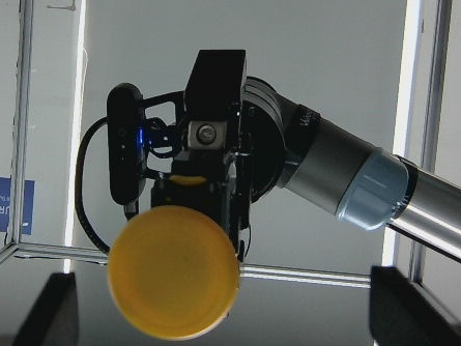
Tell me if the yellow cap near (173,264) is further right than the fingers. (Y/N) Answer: N
